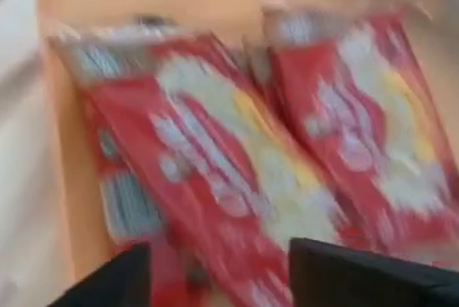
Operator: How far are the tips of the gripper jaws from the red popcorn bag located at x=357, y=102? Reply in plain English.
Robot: The gap from the gripper tips to the red popcorn bag located at x=357, y=102 is around 155 mm.
